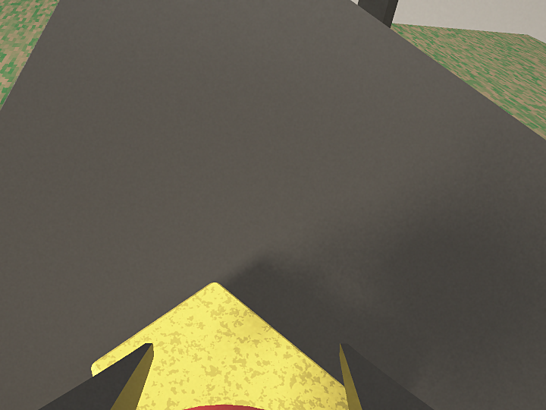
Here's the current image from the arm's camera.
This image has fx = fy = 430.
Who is nearer to the camera, the point at (387, 345) or the point at (482, 225)?
Options: the point at (387, 345) | the point at (482, 225)
the point at (387, 345)
Who is nearer to the camera, the point at (58, 156) or the point at (287, 77)?
Options: the point at (58, 156) | the point at (287, 77)
the point at (58, 156)
Who is nearer to the camera, the point at (500, 329) or the point at (446, 142)?
Options: the point at (446, 142) | the point at (500, 329)
the point at (500, 329)
distance from camera to the point at (390, 176)?
Options: 0.764 m | 0.376 m
0.376 m
What distance separates the point at (390, 176) from the point at (287, 77)?
Options: 0.216 m | 0.116 m | 0.034 m | 0.063 m
0.216 m
Let me check the distance from the point at (482, 225) to the point at (387, 345).
Options: 0.301 m | 0.156 m
0.156 m
how far is the point at (446, 142) from the point at (58, 156) in real life
Options: 0.364 m | 0.114 m | 0.064 m | 0.203 m
0.364 m
